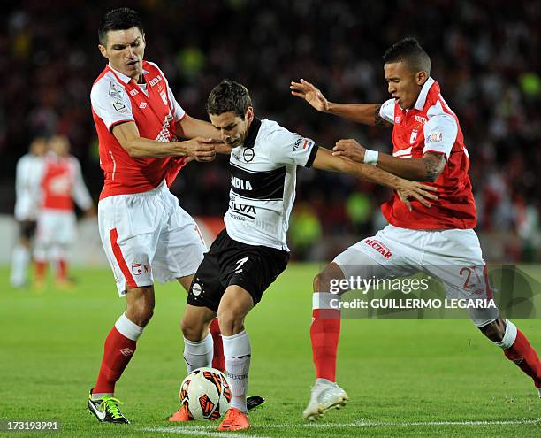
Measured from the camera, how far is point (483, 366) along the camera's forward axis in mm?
18000

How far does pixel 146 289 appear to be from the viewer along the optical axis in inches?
528

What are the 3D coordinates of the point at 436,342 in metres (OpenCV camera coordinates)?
(1.87, 1.40, 21.69)

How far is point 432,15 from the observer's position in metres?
52.1

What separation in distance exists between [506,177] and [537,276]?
32.4 metres

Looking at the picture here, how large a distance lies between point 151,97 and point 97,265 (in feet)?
103

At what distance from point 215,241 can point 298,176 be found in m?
34.3

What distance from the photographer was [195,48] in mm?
51187

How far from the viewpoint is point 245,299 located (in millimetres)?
12187

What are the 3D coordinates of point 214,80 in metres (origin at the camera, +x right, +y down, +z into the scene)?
(-1.43, -3.54, 49.06)

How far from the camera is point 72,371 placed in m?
17.8

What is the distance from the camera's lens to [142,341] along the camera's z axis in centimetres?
2233

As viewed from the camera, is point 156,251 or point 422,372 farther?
point 422,372

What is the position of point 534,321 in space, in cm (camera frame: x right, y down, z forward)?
(194, 75, 1413)

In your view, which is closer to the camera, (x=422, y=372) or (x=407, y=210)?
(x=407, y=210)

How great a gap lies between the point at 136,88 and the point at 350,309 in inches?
87.2

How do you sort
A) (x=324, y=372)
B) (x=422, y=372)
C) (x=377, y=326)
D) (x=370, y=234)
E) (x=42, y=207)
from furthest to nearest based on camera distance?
1. (x=370, y=234)
2. (x=42, y=207)
3. (x=377, y=326)
4. (x=422, y=372)
5. (x=324, y=372)

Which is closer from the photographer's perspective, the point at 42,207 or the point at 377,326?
the point at 377,326

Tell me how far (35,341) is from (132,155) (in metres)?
9.47

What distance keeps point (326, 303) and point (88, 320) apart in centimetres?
1330

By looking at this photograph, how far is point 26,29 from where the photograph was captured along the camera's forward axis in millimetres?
50312

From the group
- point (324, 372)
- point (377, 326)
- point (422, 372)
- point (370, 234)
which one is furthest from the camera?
point (370, 234)

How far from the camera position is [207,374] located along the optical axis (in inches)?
506
